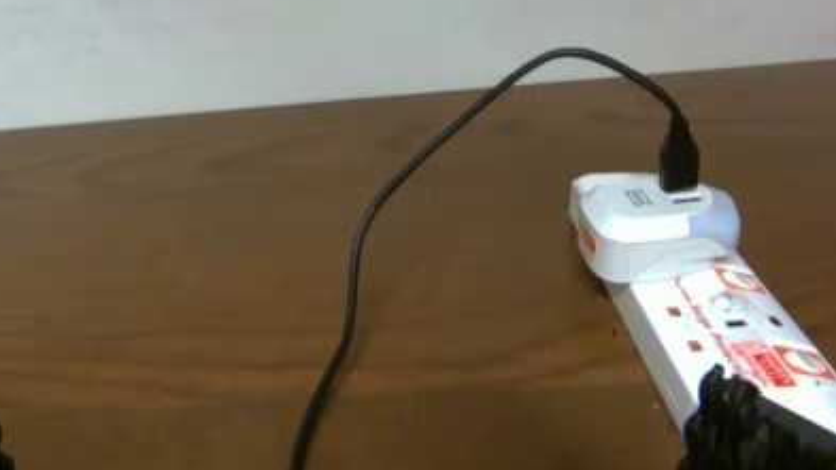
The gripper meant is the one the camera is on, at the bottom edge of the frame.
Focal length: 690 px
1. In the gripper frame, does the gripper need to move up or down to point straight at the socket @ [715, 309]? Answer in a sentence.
For pointing at the socket @ [715, 309], the required vertical shift in gripper coordinates is down.
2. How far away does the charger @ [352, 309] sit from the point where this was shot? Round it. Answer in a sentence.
The distance between the lens and the charger @ [352, 309] is 37 cm.
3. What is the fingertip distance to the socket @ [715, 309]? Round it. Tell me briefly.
Straight-line range from the fingertips to the socket @ [715, 309]: 27 cm.
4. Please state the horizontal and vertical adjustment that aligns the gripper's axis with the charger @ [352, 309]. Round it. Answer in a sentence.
To line the gripper up with the charger @ [352, 309] in its own frame, it should move 1 cm to the right and 13 cm down.
